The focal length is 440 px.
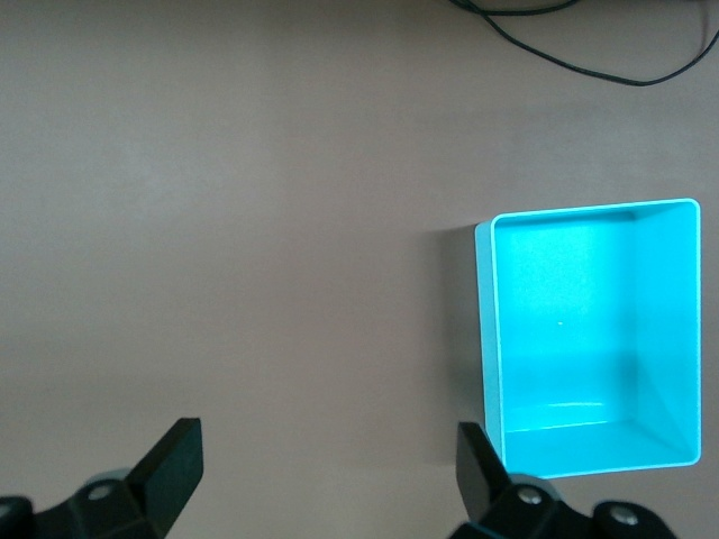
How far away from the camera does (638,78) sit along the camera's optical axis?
22.43 inches

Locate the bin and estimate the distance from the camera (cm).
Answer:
(485, 338), 56.4 cm

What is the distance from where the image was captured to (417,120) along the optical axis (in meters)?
0.569

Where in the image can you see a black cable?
(575, 69)

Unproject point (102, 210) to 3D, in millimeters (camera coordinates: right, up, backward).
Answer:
(-343, 80, -571)

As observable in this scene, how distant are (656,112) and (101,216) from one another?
0.751 meters

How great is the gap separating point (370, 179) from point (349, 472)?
410 mm

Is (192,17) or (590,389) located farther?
(590,389)

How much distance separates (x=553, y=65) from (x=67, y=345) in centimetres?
75.1

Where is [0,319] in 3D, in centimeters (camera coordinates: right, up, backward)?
(-48.9, -6.5, -58.2)

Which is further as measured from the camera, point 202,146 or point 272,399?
point 272,399

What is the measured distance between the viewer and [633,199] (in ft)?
1.923

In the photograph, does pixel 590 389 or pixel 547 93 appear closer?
pixel 547 93

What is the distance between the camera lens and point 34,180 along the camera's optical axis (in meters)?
0.565

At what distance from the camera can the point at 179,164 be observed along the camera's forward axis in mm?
567

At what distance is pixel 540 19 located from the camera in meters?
0.560

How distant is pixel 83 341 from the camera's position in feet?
1.928

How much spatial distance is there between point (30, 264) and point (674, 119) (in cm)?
88.3

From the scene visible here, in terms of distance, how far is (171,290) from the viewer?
1.914 feet
